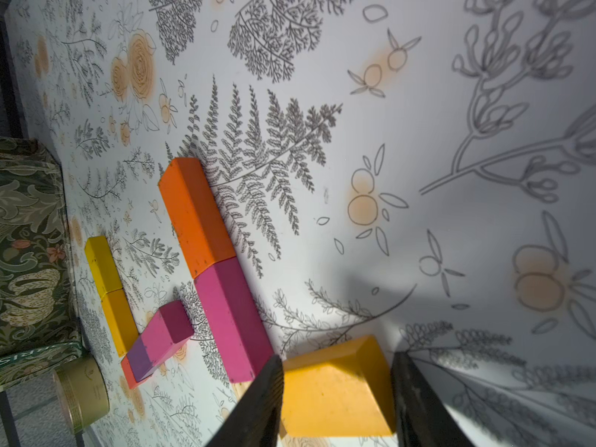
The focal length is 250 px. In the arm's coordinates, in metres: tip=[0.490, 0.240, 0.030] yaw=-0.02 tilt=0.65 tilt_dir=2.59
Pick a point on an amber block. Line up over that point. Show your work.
Amber block: at (335, 395)
Where the gripper would land: (337, 368)
Error right in the image ≈ -0.002 m
Error up in the image ≈ -0.012 m
Image right, in the arm's axes = (cos(yaw), sin(yaw)) = (cos(-0.02), sin(-0.02)) = (1.000, -0.020)
Image up, in the arm's axes = (-sin(yaw), cos(yaw)) = (0.020, 1.000)
Move = error right · image right + error up · image up = -0.002 · (1.000, -0.020) + (-0.012) · (0.020, 1.000) = (-0.002, -0.012) m
Goal = tip + move = (0.490, 0.240) + (-0.002, -0.012) = (0.488, 0.228) m
Length of the move = √((-0.002)² + (-0.012)²) = 0.012 m
Already lined up (within 0.02 m)? 0.012 < 0.02, so yes
